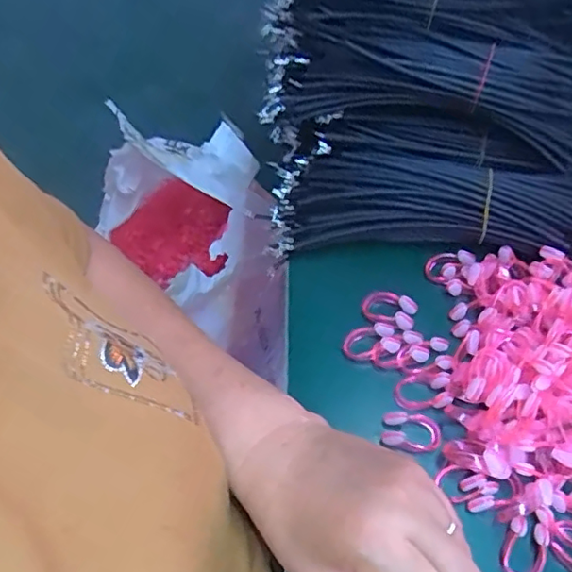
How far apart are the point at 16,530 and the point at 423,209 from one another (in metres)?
0.32

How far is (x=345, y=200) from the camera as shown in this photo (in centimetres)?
41.2

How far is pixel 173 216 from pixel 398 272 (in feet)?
2.21

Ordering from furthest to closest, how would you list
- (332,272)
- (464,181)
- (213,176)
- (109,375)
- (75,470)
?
(213,176), (332,272), (464,181), (109,375), (75,470)

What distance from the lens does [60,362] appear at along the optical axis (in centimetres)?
21.7

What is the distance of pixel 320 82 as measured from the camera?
41.2 centimetres

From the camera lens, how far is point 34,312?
0.22 metres

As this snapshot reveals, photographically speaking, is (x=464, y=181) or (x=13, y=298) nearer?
(x=13, y=298)

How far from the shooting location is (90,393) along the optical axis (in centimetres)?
22.2

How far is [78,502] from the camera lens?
0.20 metres

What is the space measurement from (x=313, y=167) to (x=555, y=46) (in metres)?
0.18

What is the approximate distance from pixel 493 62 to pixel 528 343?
18.4 cm

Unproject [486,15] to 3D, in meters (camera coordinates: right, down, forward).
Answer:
(0.138, -0.181, 0.434)

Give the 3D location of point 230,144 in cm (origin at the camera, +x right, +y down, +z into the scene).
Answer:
(-7.5, -18.4, 83.1)

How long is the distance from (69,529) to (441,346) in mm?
256

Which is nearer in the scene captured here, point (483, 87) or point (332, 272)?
point (483, 87)

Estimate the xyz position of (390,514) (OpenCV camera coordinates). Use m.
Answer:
(0.047, 0.103, 0.245)

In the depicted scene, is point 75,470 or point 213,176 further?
point 213,176

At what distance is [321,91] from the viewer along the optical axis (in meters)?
0.42

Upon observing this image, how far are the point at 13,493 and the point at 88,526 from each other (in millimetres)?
32

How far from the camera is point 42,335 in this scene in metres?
0.22

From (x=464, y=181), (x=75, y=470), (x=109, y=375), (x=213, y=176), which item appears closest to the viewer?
(x=75, y=470)

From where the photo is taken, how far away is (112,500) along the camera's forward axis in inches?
8.28
